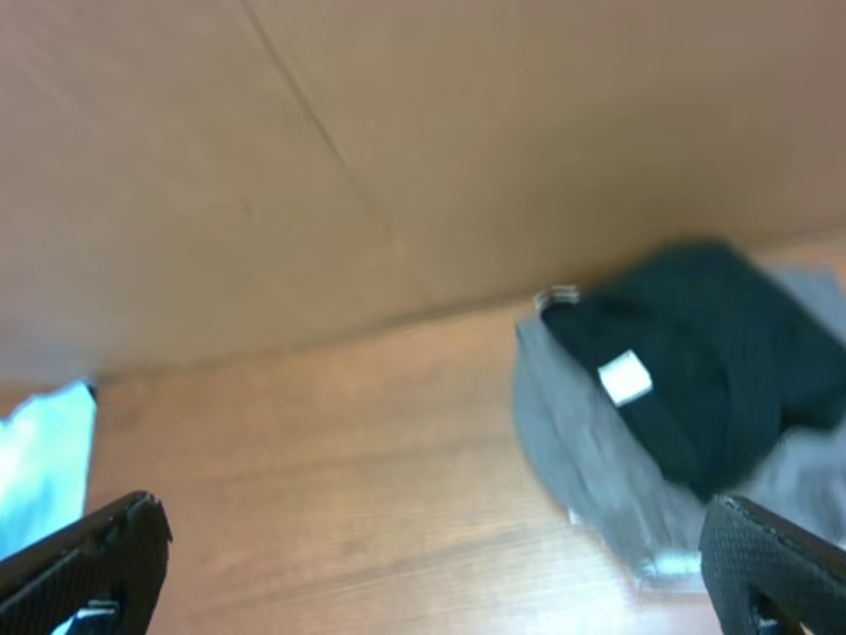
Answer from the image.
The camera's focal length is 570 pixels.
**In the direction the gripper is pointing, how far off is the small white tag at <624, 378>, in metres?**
About 0.337 metres along the axis.

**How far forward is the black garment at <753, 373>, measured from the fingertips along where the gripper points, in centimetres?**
29.9 centimetres ahead.

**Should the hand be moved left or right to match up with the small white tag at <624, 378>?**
Pretty sure it's right.

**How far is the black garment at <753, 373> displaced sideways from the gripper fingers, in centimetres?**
About 23.7 centimetres right, I think.

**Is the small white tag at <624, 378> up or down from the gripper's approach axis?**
Go down.

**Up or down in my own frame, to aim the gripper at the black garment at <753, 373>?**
You'd move down.

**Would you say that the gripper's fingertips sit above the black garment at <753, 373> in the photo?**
No.

